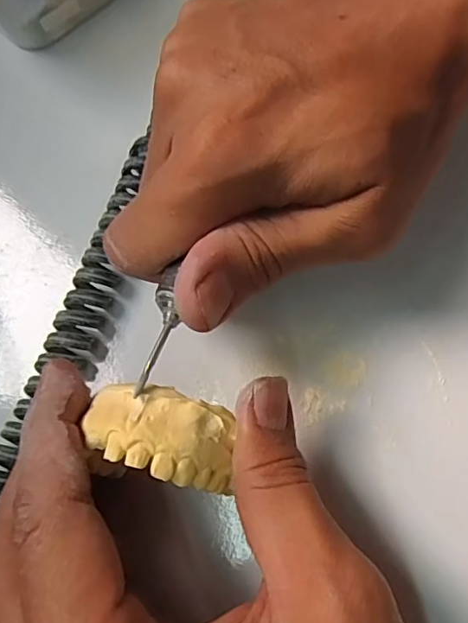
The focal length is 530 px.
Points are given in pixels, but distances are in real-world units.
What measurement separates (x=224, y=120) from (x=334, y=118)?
3.1 cm

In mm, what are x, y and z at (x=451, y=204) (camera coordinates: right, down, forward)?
(93, -45, 210)

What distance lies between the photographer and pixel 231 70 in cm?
15.2

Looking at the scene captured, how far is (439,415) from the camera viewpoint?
192mm

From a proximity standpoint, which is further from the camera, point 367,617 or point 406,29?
point 406,29

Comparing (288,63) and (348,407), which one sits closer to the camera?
(288,63)

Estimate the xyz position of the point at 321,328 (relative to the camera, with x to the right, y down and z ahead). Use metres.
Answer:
(0.036, 0.007, 0.205)

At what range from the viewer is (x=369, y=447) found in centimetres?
19.3

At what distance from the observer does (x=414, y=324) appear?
0.202m

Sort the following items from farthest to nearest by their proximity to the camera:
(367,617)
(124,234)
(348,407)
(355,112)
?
(348,407)
(124,234)
(355,112)
(367,617)

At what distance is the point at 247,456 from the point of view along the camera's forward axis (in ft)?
0.512

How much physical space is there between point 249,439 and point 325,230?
67mm

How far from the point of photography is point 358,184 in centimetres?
14.9

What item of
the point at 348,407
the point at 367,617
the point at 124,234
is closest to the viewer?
the point at 367,617

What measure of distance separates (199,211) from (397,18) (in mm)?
86

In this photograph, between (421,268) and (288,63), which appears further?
(421,268)

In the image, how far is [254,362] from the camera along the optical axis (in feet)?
0.682

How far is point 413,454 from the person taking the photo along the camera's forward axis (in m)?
0.190

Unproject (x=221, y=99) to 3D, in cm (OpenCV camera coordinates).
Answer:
(-0.2, -6.0, 14.9)

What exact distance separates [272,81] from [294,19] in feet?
0.097

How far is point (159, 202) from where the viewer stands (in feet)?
0.527

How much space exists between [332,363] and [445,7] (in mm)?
128
